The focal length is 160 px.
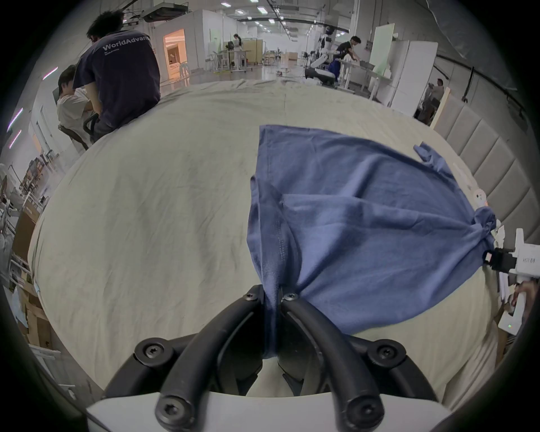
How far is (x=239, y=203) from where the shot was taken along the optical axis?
0.198 meters

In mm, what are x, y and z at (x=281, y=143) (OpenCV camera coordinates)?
(20, -130, 262)

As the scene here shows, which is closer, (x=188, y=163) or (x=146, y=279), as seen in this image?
(x=146, y=279)

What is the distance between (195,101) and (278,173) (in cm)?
53.5

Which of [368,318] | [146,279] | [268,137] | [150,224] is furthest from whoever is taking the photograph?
[268,137]

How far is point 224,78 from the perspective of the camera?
3.018 m

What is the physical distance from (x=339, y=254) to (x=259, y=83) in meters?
0.846

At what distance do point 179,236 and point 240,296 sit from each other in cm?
10.1

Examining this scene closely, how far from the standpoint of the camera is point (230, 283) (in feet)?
0.480

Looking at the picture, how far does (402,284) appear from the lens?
0.129m

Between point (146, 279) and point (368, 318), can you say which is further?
point (146, 279)

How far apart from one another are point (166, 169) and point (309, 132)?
276 mm

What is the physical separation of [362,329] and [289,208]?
15.0 cm

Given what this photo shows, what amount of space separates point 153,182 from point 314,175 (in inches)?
10.15

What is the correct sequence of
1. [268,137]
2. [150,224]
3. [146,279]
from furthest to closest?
1. [268,137]
2. [150,224]
3. [146,279]

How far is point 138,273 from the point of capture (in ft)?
0.467

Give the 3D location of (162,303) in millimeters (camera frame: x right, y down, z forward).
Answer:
(-115, 92, 130)

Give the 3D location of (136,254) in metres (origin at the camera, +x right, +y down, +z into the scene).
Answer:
(-0.171, 0.049, 0.154)

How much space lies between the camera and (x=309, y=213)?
0.558 feet

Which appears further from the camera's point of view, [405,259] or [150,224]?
[150,224]

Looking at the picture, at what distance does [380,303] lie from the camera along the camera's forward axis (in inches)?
4.77

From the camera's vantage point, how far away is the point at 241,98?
44.1 cm

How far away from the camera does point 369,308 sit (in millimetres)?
119
